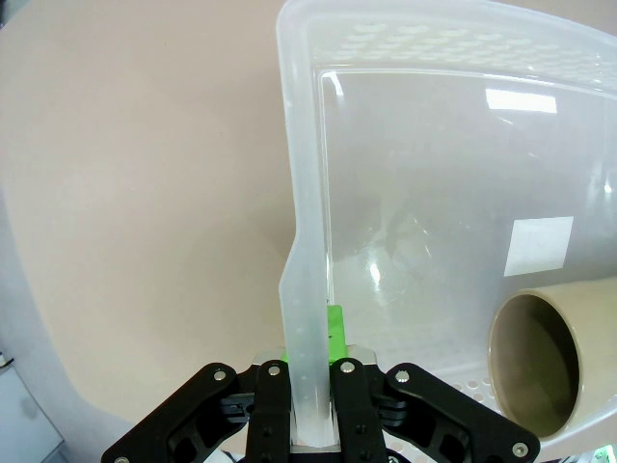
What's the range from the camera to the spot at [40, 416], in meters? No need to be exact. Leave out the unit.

0.55

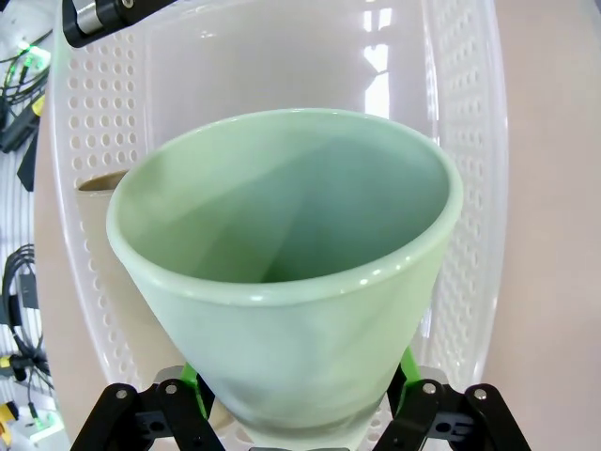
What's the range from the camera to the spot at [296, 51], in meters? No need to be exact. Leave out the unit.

0.24

